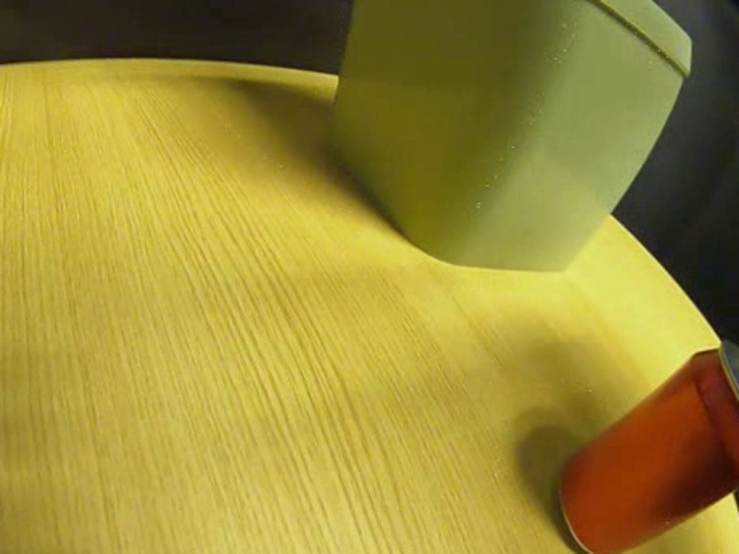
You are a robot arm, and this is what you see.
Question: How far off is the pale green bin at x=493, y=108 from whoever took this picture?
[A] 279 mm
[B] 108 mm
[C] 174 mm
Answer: A

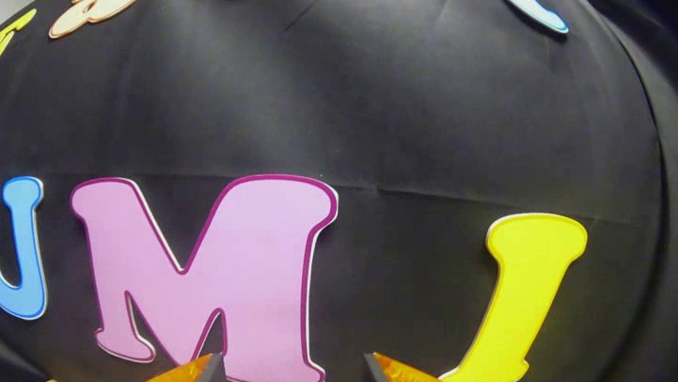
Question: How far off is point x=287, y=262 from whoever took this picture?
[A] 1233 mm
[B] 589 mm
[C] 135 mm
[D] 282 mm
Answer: D

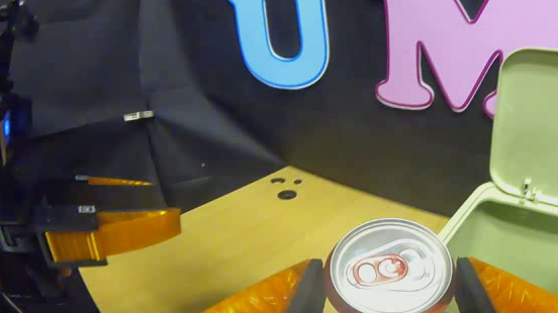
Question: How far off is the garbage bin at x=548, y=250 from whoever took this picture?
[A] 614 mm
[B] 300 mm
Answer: B

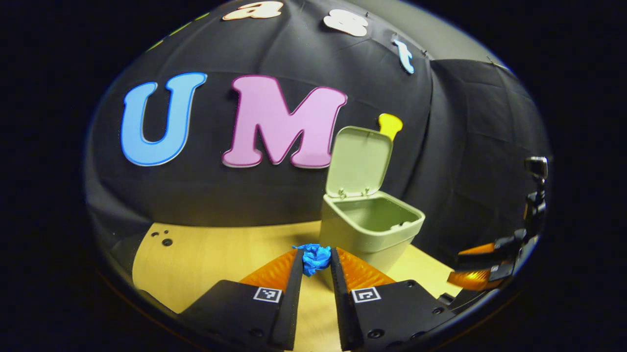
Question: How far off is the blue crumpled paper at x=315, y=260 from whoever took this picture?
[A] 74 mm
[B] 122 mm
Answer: B

